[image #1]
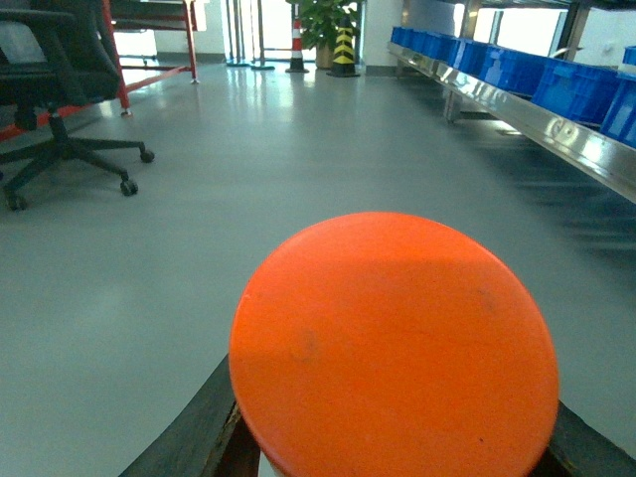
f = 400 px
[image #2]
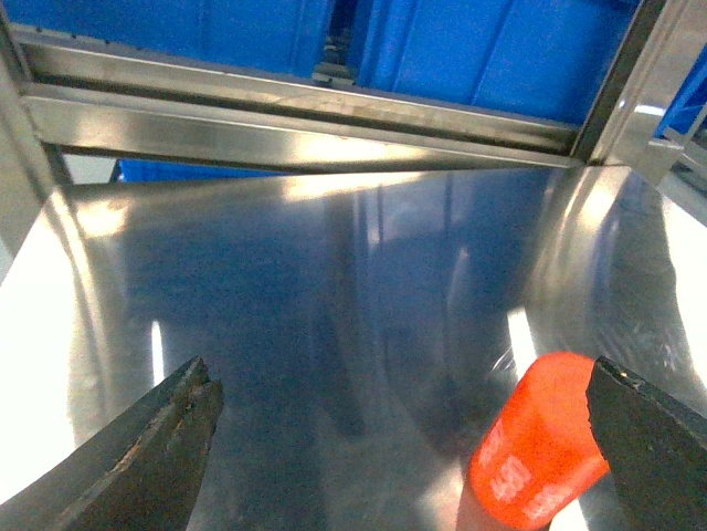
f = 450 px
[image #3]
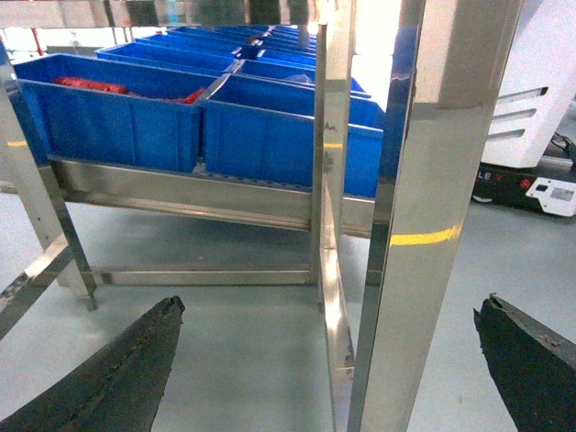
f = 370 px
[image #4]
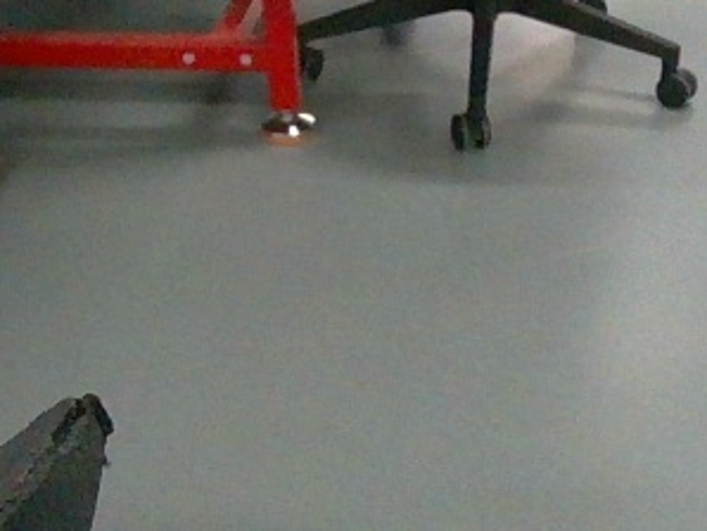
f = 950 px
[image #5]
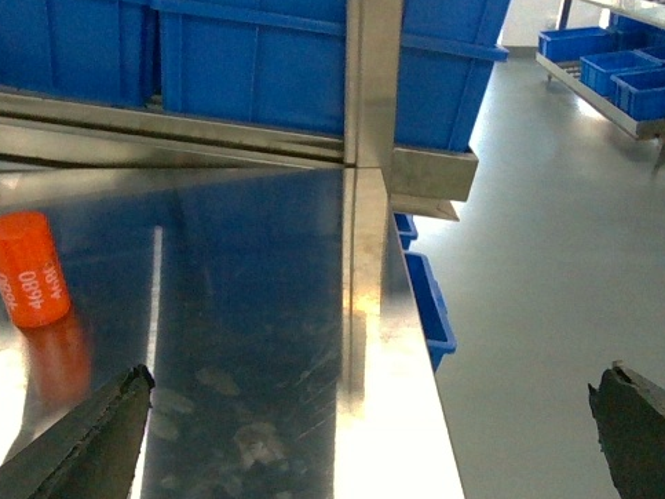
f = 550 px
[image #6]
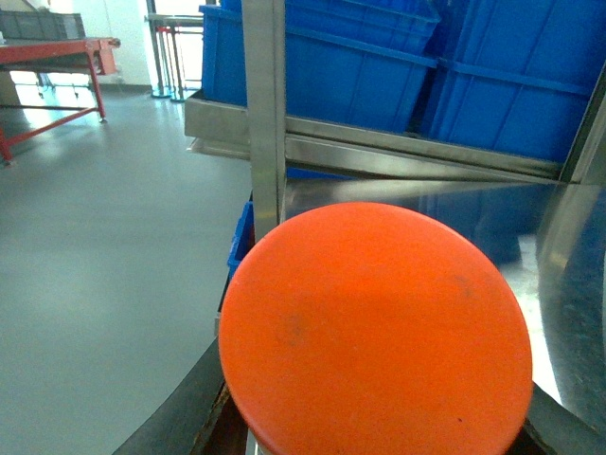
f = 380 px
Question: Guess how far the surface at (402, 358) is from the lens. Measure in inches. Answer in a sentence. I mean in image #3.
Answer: The surface at (402, 358) sits about 9.4 inches away.

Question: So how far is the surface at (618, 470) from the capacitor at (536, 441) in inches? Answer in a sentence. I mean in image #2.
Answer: I get 3.7 inches.

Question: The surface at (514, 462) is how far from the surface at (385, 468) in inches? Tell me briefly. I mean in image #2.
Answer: 2.9 inches

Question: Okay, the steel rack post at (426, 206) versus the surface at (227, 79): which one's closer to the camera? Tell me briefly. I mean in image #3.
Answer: Looks like the steel rack post at (426, 206).

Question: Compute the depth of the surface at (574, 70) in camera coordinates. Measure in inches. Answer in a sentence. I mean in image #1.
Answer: The camera is 48.8 inches from the surface at (574, 70).

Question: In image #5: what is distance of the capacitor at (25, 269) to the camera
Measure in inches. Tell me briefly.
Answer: Roughly 16.2 inches.

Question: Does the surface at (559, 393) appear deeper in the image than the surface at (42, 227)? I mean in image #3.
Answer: no

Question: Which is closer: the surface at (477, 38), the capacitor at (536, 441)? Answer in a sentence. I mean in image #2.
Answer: The capacitor at (536, 441) is nearer the lens.

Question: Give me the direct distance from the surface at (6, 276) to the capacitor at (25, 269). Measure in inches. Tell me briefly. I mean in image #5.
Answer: Best guess: 0.6 inches.

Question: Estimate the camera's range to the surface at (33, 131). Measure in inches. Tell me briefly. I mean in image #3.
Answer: 27.6 inches.

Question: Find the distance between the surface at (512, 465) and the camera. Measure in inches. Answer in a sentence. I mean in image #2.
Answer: Its depth is about 7.7 inches.

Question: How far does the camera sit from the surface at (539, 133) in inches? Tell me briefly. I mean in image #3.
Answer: Around 42.2 inches.

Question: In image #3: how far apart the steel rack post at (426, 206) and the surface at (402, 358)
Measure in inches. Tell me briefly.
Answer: Somewhere around 4.5 inches.

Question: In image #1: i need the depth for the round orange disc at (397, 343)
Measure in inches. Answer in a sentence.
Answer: It's roughly 2.4 inches from the lens.

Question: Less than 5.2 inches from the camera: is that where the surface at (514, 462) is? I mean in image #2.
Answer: no

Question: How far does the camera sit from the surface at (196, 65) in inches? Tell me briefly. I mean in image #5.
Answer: 29.8 inches.

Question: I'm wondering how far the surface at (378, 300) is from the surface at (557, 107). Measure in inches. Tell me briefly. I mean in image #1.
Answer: Estimated: 60.8 inches.

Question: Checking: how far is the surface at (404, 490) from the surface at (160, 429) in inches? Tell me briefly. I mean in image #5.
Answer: About 6.2 inches apart.

